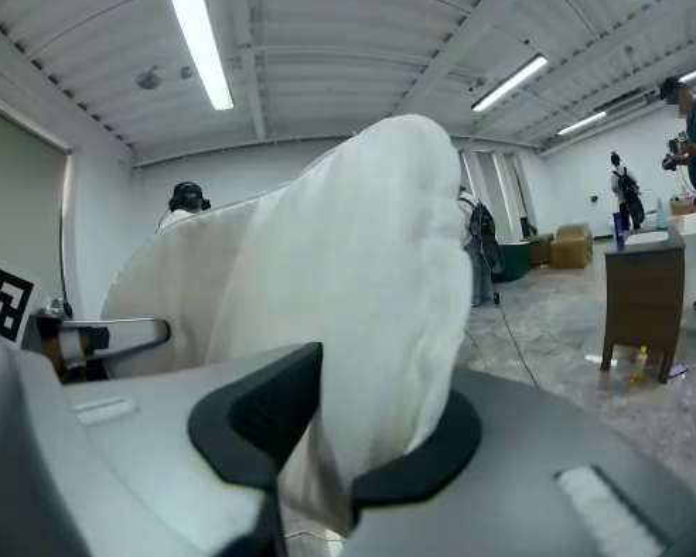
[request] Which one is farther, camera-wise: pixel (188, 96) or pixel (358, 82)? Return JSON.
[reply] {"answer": "pixel (358, 82)"}
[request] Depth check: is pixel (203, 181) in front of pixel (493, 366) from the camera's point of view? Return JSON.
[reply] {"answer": false}
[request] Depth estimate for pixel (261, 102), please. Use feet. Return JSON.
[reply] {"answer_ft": 6.1}
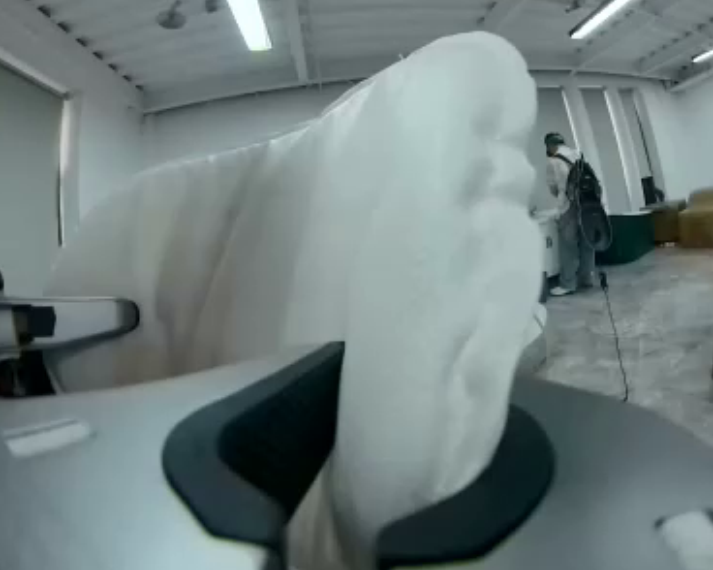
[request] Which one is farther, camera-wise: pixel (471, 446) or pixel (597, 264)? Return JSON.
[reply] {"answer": "pixel (597, 264)"}
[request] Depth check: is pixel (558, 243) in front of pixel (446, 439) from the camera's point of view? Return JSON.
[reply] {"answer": false}
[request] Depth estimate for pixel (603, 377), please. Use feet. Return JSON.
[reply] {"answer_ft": 4.7}
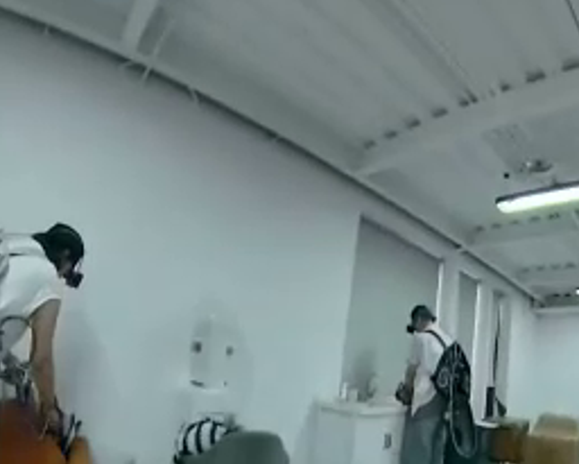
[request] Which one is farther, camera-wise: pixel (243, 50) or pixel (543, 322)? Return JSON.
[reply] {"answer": "pixel (543, 322)"}
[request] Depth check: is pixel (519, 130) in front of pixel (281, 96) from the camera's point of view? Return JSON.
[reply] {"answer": true}
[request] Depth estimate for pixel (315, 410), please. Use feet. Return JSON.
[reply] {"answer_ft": 8.3}
